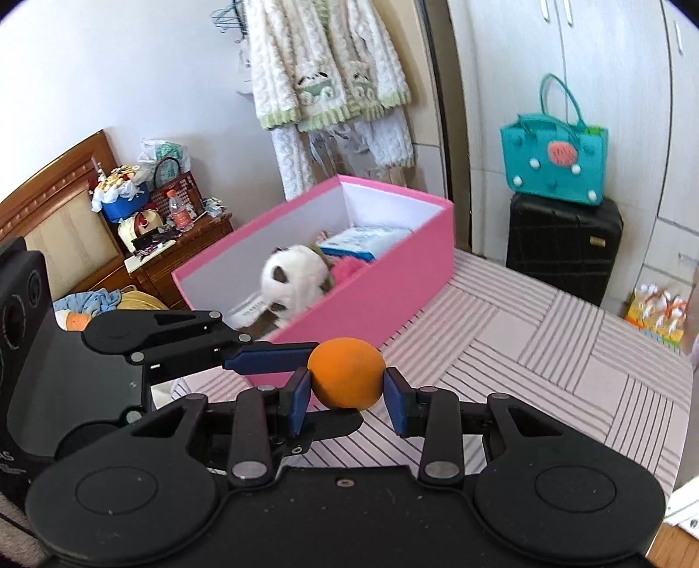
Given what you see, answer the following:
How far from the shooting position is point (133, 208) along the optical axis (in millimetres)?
1063

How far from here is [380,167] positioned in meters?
1.260

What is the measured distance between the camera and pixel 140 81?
97.0 cm

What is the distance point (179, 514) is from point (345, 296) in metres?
0.251

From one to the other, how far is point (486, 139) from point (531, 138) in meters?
0.287

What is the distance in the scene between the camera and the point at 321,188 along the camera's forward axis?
46.6 cm

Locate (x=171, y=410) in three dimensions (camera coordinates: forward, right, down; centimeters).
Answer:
(8.1, -5.0, 3.1)

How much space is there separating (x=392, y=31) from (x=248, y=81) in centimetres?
70.2

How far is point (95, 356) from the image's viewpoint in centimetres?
13.4

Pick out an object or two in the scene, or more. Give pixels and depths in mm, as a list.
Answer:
- orange ball [347,378]: 140 mm
- pink box [393,280]: 326 mm
- counter [546,332]: 322 mm

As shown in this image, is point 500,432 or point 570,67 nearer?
point 500,432

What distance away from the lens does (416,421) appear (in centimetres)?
9.7

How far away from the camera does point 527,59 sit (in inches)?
25.51

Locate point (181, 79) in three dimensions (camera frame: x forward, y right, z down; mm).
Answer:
(1093, -750, -1032)

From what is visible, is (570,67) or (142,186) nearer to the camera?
(570,67)

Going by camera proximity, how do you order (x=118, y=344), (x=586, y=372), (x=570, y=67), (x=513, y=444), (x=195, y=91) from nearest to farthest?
(x=513, y=444), (x=118, y=344), (x=586, y=372), (x=570, y=67), (x=195, y=91)

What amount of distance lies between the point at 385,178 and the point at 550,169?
0.674 m

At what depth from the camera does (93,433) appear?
10.2 centimetres
